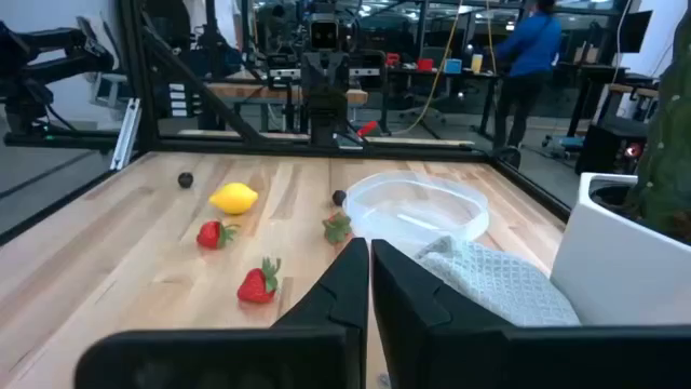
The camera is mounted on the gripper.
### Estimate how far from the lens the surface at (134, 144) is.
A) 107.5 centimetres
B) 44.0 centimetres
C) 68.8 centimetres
C

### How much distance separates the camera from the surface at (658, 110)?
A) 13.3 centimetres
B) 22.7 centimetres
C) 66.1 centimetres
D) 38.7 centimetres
B

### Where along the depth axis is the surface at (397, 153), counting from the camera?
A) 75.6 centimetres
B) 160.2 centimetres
A

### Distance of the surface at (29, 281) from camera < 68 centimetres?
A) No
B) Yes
B

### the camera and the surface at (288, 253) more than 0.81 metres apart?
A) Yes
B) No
B

